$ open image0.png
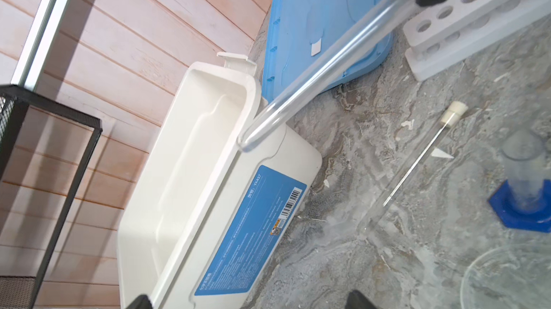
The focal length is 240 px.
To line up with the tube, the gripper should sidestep right.
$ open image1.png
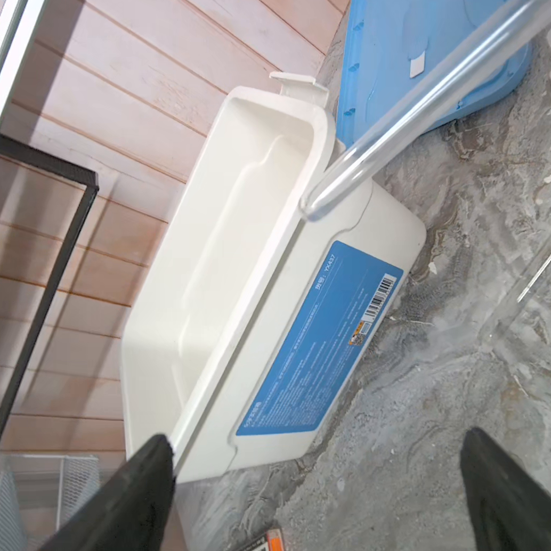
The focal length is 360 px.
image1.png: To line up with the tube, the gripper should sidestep right.
